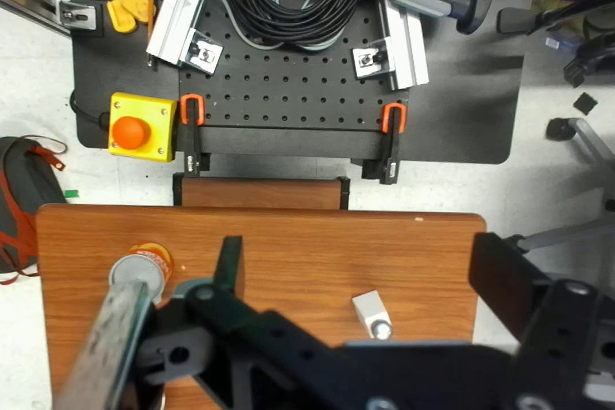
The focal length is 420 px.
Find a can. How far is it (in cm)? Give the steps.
Position in the image: (143, 265)
Edge pixels: (120, 258), (168, 279)
Span in pixels = √((168 - 120)² + (279 - 258)²) = 52 px
Actual span ≈ 6.2 cm
Depth = focal length · actual span / span in pixels = 420 · 6.2 / 52 = 50.1 cm
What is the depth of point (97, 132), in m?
0.55
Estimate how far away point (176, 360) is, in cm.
11.4
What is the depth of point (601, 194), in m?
1.28
